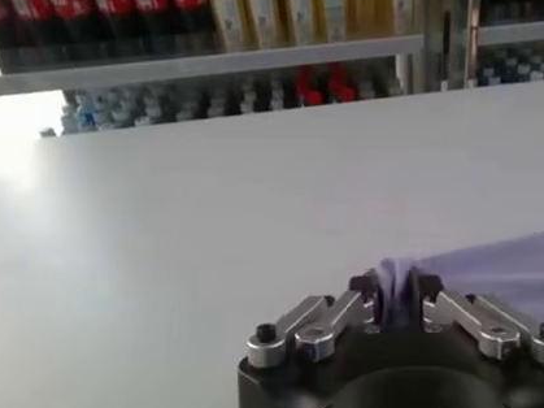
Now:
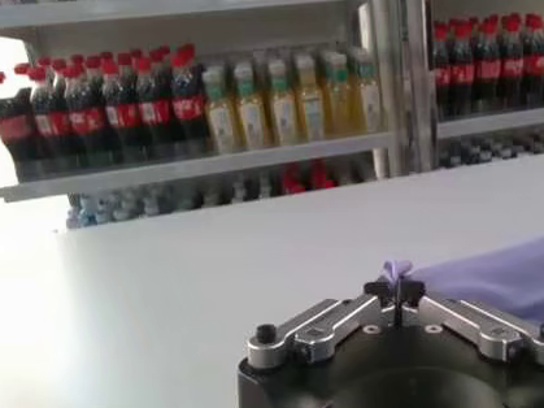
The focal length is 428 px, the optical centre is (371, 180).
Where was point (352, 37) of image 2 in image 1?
out of view
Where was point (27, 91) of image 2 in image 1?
out of view
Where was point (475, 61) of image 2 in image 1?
out of view
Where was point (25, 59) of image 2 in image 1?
out of view
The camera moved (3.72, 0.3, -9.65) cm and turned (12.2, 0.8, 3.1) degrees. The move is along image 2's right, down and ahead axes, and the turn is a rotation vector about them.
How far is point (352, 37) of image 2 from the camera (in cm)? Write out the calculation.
In image 1: out of view, so can't triangulate
Depth ≈ 136.8 cm
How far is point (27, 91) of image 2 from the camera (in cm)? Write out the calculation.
In image 1: out of view, so can't triangulate
Depth ≈ 92.4 cm
